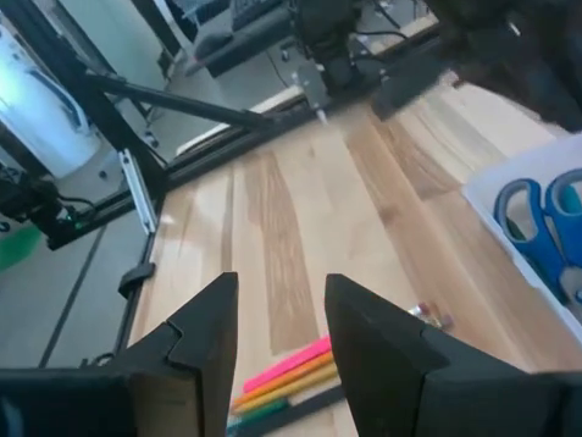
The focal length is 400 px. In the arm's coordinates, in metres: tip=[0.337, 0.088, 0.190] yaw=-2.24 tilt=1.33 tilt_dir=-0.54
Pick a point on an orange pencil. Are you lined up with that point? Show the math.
Orange pencil: at (310, 365)
Where the gripper would land if lowered straight down: below the picture
Error right in the picture ≈ -0.057 m
Error up in the picture ≈ 0.113 m
Picture right, in the arm's axes = (cos(yaw), sin(yaw)) = (cos(-2.24), sin(-2.24)) = (-0.620, -0.784)
Picture up, in the arm's axes = (-sin(yaw), cos(yaw)) = (0.784, -0.620)
Move = error right * picture right + error up * picture up = -0.057 * (-0.620, -0.784) + 0.113 * (0.784, -0.620) = (0.124, -0.025) m
New position = tip + move = (0.337, 0.088) + (0.124, -0.025) = (0.461, 0.063) m
Distance to move = sqrt(0.124^2 + (-0.025)^2) = 0.126 m
Lined up (within 0.02 m)? 0.126 >= 0.02, so no
